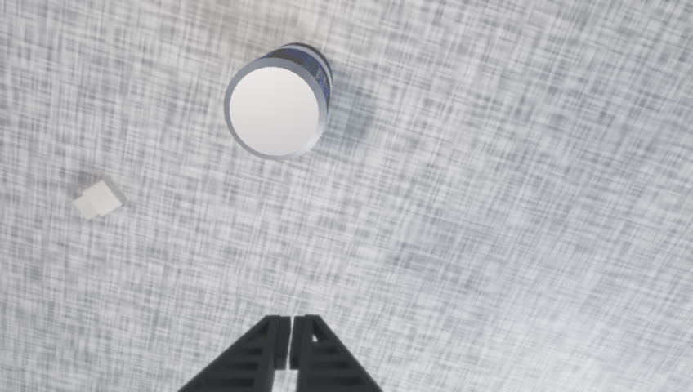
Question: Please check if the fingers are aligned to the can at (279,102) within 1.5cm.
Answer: No

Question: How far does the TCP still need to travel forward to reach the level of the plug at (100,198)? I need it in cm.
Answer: Around 27.2cm

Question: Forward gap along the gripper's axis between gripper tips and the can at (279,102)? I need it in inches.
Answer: Around 5.7in

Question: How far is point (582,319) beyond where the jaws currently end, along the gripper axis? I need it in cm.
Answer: Around 27.6cm

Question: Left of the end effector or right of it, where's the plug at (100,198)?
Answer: Left

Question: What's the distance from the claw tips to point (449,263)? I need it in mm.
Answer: Around 331mm

